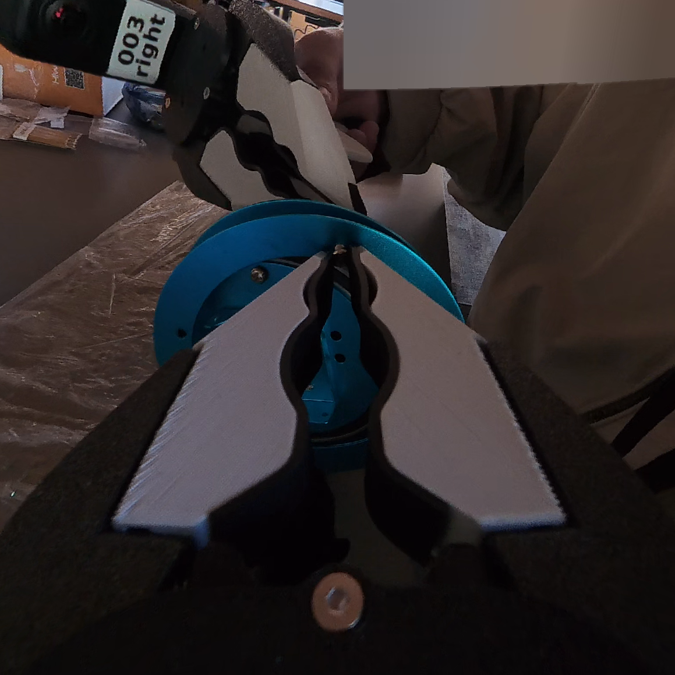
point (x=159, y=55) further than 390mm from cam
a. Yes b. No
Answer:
b. No
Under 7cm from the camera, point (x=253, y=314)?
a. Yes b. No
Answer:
b. No
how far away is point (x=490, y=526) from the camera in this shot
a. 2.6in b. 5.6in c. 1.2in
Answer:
a. 2.6in
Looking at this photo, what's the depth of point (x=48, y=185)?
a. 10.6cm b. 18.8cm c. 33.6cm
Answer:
c. 33.6cm
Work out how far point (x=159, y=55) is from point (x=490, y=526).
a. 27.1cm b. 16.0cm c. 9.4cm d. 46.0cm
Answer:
a. 27.1cm
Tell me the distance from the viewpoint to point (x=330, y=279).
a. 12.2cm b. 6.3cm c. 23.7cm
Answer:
a. 12.2cm
